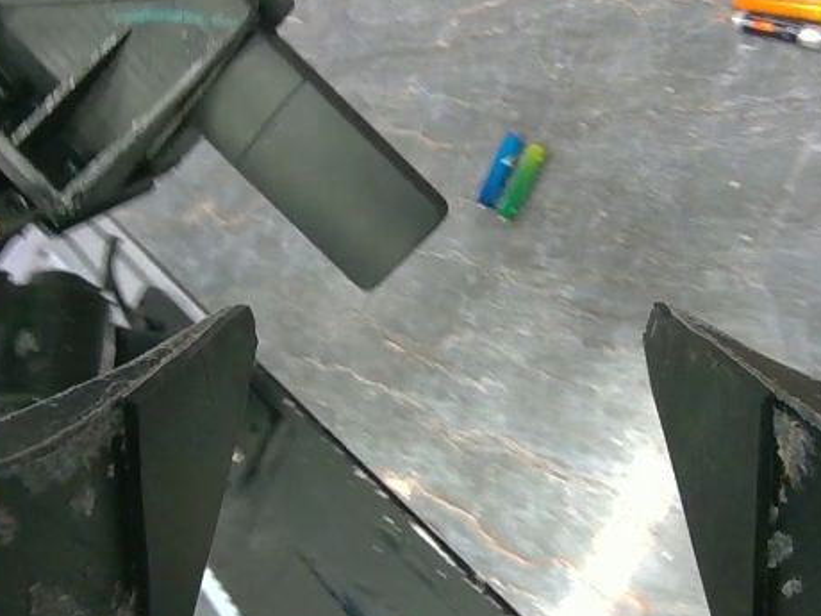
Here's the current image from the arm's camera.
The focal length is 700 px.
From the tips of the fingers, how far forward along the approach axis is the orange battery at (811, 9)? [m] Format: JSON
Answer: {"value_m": 0.191}
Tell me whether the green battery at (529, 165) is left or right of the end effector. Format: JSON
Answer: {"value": "right"}
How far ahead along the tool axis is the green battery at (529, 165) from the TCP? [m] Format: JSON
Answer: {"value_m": 0.186}
